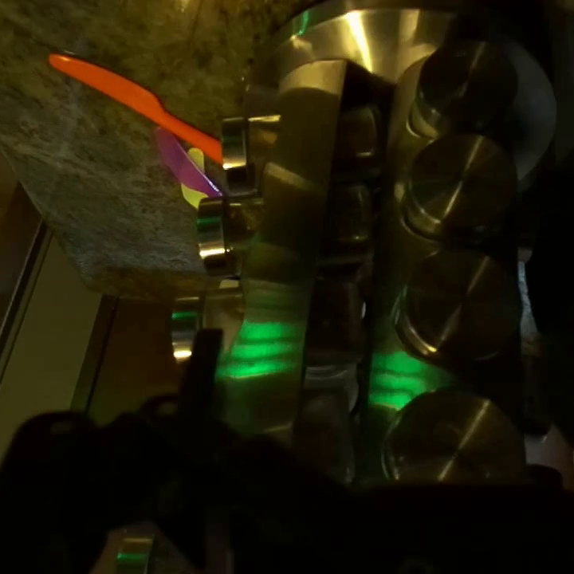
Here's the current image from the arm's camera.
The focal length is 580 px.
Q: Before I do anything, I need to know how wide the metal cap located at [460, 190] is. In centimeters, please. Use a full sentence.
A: The breadth of the metal cap located at [460, 190] is about 4.6 centimeters.
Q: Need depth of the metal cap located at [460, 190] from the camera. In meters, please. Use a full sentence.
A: The camera sees the metal cap located at [460, 190] at a depth of 0.249 meters.
